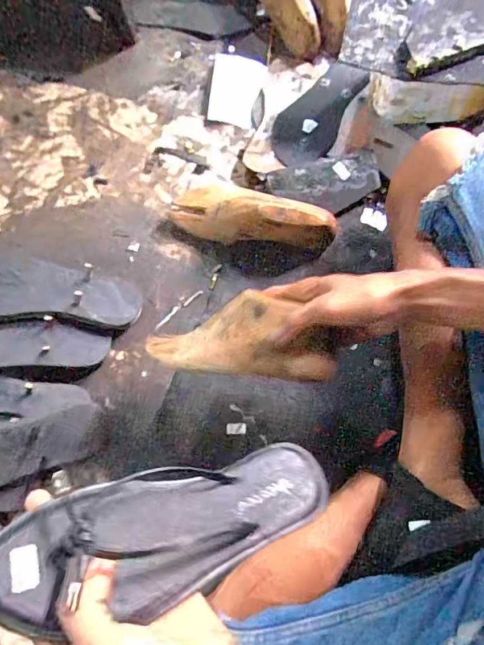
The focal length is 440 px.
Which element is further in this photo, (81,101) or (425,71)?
(81,101)

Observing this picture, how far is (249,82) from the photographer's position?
2.422 feet

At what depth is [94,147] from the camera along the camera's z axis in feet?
2.379

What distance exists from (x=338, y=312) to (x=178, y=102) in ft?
1.657

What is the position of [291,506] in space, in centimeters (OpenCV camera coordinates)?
(4.3, 15.2, 35.4)

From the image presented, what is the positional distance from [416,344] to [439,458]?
0.122 m

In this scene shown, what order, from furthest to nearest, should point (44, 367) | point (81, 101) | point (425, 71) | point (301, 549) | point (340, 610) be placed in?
point (81, 101), point (44, 367), point (425, 71), point (301, 549), point (340, 610)

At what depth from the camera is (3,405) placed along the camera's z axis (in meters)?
0.586

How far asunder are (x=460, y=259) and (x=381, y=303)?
12.7 cm

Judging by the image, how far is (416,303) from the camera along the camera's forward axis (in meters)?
0.396

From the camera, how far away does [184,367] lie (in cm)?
47.4

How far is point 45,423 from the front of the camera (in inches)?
22.14

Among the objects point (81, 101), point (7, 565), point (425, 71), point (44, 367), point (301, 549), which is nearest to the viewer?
point (7, 565)

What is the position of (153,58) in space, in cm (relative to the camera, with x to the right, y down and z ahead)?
(-13.5, -42.8, 77.6)

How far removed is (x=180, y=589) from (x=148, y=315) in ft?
1.244

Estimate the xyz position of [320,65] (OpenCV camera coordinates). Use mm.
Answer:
(131, -404, 711)

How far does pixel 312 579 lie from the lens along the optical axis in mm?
425

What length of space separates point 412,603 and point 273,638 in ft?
0.426

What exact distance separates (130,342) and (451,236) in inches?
16.65

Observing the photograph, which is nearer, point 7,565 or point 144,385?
point 7,565

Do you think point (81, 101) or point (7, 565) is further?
point (81, 101)

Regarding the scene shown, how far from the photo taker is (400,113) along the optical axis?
633mm

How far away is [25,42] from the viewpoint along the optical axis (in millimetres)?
768
